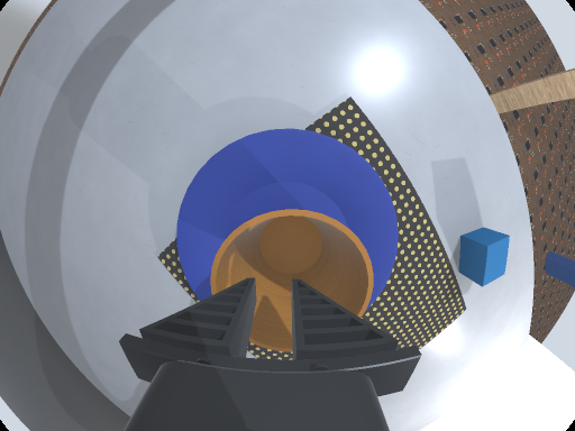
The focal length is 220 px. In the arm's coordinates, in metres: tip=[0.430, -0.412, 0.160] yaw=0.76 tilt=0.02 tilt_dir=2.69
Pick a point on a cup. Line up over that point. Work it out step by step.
Cup: pixel (289, 259)
Going straight down, the gripper lands at: (279, 249)
Offset right in the picture ~ 0.009 m
Offset up in the picture ~ -0.010 m
Picture right, in the arm's axes = (cos(yaw), sin(yaw)) = (cos(0.76), sin(0.76)) = (0.725, 0.689)
Picture up, in the arm's axes = (-sin(yaw), cos(yaw)) = (-0.689, 0.725)
Move = offset right * picture right + offset up * picture up = 0.009 * (0.725, 0.689) + (-0.010) * (-0.689, 0.725) = (0.013, -0.001) m
Goal = tip + move = (0.430, -0.412) + (0.013, -0.001) = (0.443, -0.413) m
Distance to move = sqrt(0.013**2 + (-0.001)**2) = 0.013 m
Lined up before moving (within 0.02 m)? 0.013 < 0.02, so yes
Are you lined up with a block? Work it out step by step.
Block: pixel (483, 255)
Going straight down, the gripper lands at: (279, 249)
Offset right in the picture ~ 0.211 m
Offset up in the picture ~ -0.003 m
Picture right, in the arm's axes = (cos(yaw), sin(yaw)) = (cos(0.76), sin(0.76)) = (0.725, 0.689)
Picture up, in the arm's axes = (-sin(yaw), cos(yaw)) = (-0.689, 0.725)
Move = offset right * picture right + offset up * picture up = 0.211 * (0.725, 0.689) + (-0.003) * (-0.689, 0.725) = (0.155, 0.143) m
Goal = tip + move = (0.430, -0.412) + (0.155, 0.143) = (0.585, -0.269) m
Distance to move = sqrt(0.155**2 + 0.143**2) = 0.211 m
Lined up (within 0.02 m)? 0.211 >= 0.02, so no
